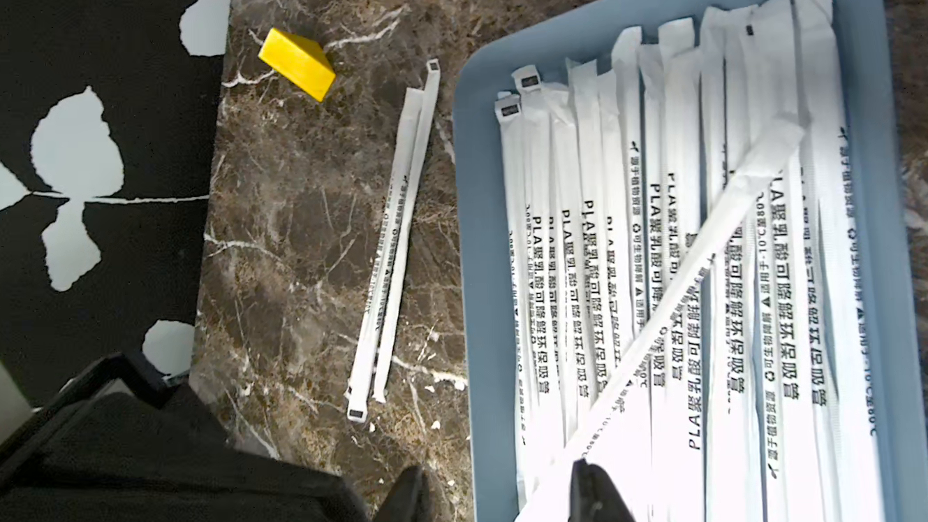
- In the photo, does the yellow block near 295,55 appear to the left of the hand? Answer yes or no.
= yes
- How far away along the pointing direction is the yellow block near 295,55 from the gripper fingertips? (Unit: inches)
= 13.2
